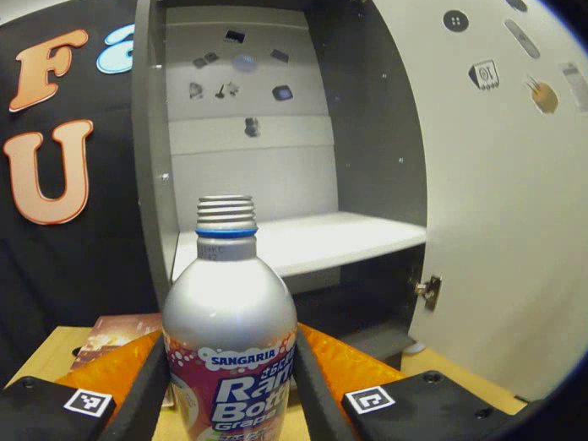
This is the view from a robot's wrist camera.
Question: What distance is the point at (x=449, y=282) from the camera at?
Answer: Around 30.4 centimeters.

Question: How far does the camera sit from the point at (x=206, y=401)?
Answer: Around 9.6 centimeters.

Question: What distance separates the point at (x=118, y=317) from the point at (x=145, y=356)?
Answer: Around 50.2 centimeters.

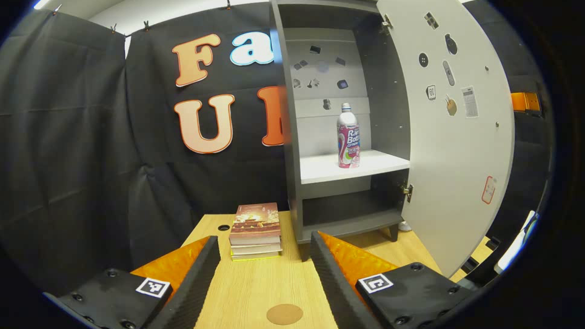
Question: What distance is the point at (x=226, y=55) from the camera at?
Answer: Around 80.9 centimeters.

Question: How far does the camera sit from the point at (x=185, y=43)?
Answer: Around 74.4 centimeters.

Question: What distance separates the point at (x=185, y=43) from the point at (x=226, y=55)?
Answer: Around 27.3 centimeters.

